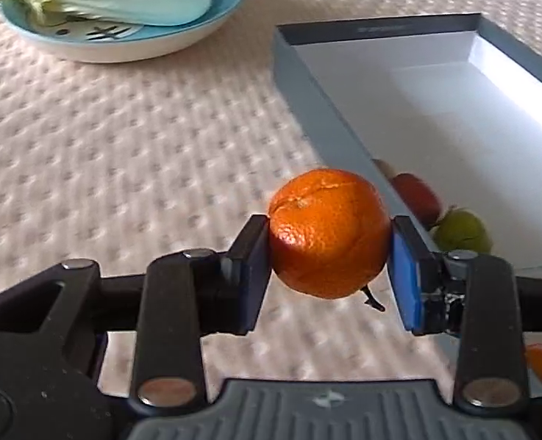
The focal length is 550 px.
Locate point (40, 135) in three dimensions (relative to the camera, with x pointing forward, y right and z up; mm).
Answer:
(314, -142, 46)

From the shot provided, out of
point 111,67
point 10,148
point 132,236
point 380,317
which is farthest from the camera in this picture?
point 111,67

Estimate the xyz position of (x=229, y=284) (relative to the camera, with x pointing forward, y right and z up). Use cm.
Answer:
(11.5, -0.9, -1.4)

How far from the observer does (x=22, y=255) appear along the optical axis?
245mm

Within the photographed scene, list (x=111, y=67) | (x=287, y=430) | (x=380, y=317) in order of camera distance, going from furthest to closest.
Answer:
(x=111, y=67) > (x=380, y=317) > (x=287, y=430)

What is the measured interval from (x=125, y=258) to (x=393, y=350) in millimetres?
126

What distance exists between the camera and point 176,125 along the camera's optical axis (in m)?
0.33

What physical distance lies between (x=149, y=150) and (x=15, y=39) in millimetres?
196

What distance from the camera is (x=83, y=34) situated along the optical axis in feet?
1.33

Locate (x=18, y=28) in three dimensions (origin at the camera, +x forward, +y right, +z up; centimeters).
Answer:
(35.3, -18.8, 12.9)

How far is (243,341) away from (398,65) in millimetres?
264

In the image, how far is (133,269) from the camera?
0.810 ft

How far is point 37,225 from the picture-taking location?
261 millimetres

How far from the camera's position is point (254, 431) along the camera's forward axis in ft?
0.19

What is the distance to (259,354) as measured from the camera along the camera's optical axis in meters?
0.22

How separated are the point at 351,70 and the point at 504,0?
11.47 inches

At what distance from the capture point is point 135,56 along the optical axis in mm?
366

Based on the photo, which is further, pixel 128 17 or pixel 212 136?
pixel 128 17

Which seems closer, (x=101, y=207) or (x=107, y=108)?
(x=101, y=207)

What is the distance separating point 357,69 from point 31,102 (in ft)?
0.77

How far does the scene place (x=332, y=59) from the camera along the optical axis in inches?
14.85

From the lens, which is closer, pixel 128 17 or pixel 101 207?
pixel 101 207

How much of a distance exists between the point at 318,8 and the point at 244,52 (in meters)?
0.12
